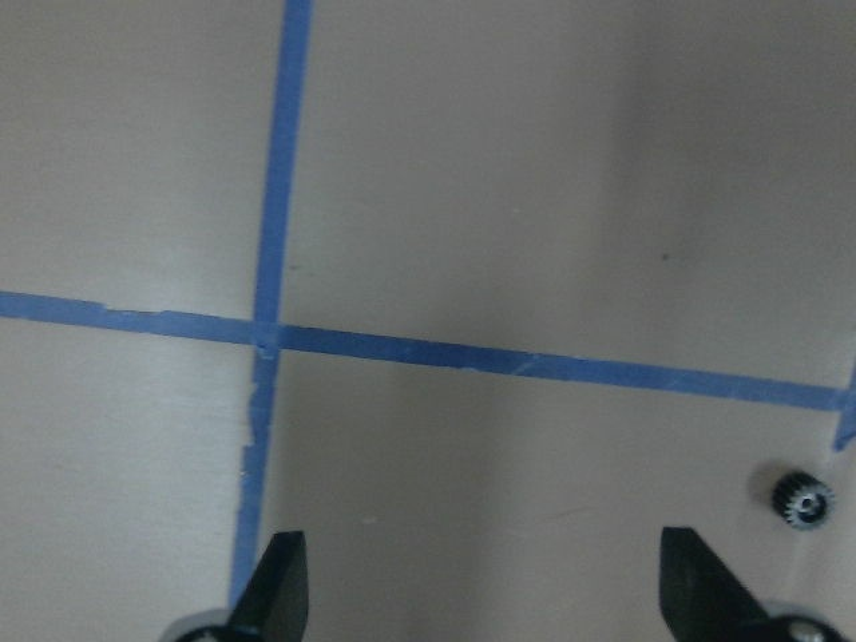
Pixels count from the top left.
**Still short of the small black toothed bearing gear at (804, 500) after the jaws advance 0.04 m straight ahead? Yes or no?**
Yes

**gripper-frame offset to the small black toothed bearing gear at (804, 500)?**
You'd move 5.7 in to the right, 1.2 in down and 4.0 in forward.

